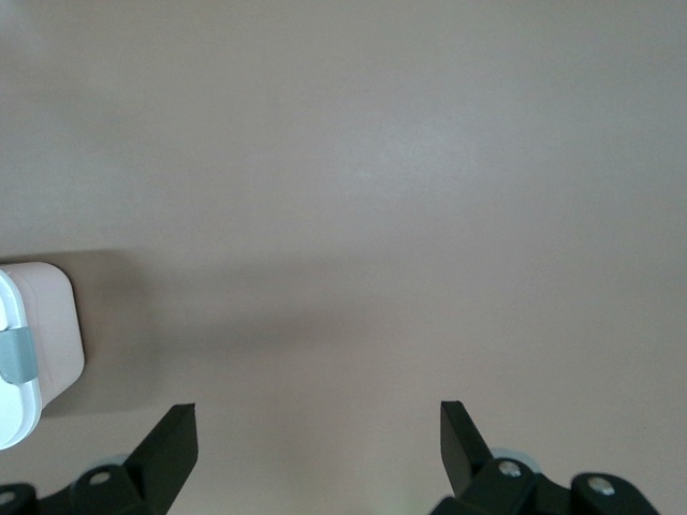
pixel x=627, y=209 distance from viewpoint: 59.6 centimetres
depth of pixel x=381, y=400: 64.4 centimetres
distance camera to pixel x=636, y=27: 56.1 centimetres
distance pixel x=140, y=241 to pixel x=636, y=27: 76.1 centimetres
